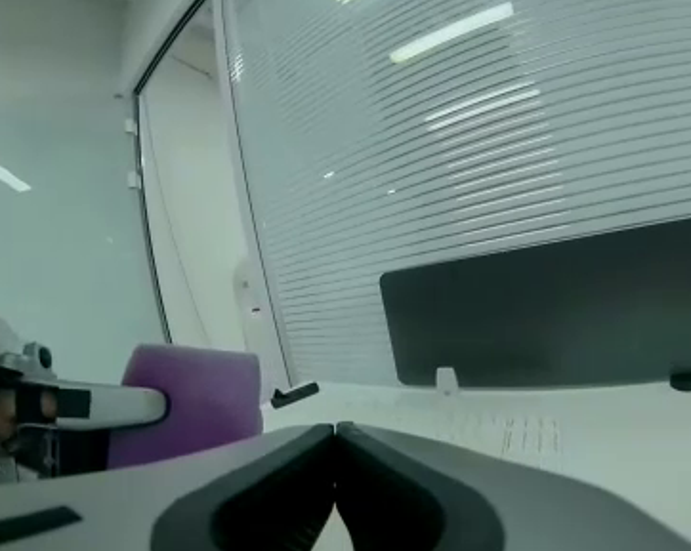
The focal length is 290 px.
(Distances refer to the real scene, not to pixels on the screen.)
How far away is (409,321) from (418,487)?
0.493 m

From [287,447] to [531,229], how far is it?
1.705 feet

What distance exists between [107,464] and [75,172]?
1.737 meters

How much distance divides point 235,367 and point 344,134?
0.587m

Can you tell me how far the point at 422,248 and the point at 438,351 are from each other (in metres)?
0.204

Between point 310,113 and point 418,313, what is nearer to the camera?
point 418,313

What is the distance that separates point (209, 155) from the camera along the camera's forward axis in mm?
2077

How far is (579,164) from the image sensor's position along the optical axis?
1.286 feet

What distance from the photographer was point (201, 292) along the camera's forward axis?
6.145 ft

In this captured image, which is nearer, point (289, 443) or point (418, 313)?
point (289, 443)

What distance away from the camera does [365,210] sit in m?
0.631

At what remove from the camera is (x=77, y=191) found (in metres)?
1.136

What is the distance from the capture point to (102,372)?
1.139 m

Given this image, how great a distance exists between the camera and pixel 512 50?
0.415 metres

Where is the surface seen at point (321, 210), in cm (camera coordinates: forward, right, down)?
(69.4, -5.8, -15.9)

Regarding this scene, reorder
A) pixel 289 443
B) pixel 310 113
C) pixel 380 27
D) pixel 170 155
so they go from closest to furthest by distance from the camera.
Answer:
pixel 289 443, pixel 380 27, pixel 310 113, pixel 170 155

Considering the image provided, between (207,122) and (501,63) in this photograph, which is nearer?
(501,63)

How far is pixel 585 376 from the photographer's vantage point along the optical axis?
0.382 meters

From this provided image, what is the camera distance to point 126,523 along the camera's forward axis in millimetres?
41

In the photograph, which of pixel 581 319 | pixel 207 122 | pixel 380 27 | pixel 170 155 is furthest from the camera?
pixel 207 122

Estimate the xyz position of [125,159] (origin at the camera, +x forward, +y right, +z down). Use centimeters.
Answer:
(133.6, -124.6, -67.7)

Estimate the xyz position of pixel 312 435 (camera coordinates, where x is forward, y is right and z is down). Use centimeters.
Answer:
(9.4, -1.2, 5.7)

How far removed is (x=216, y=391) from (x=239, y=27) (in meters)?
1.147
